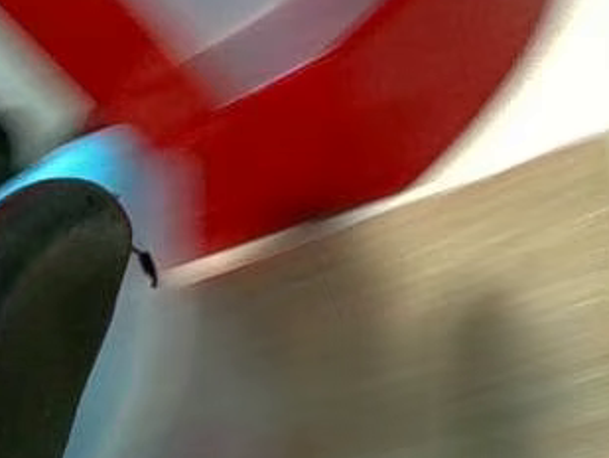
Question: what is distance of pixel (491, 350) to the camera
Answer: 18.9 cm

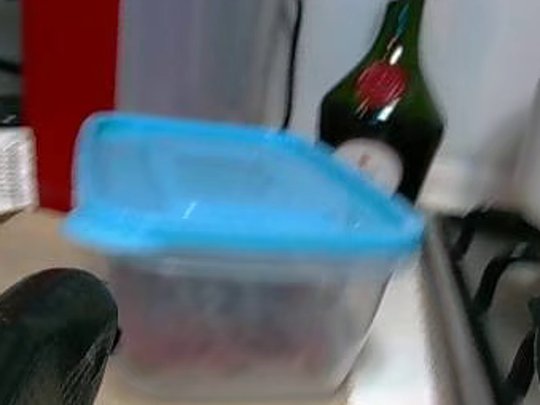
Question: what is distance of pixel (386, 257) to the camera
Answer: 22.7 cm

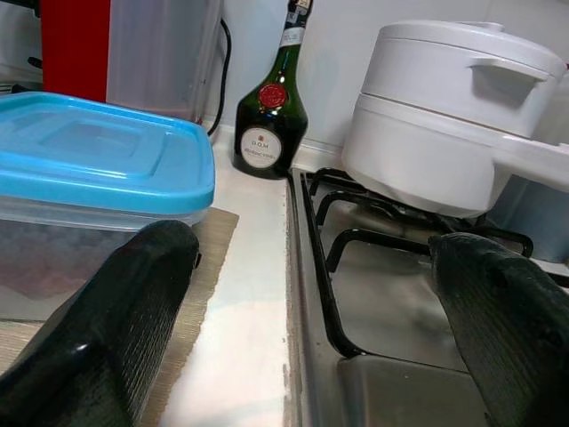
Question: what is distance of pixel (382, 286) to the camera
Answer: 28.8 cm

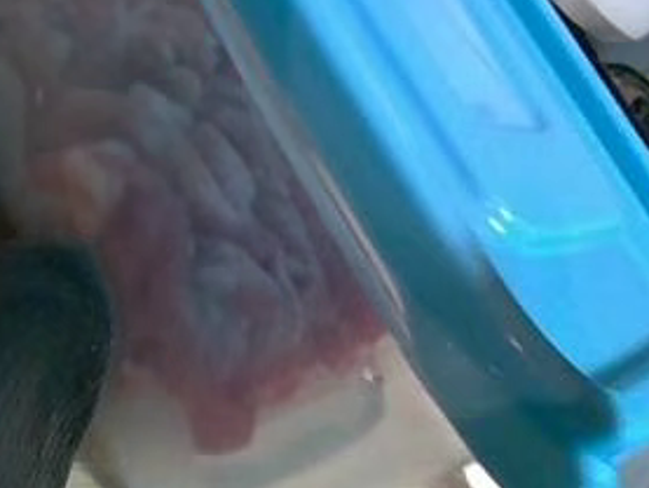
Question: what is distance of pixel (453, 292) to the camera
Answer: 10.1 cm

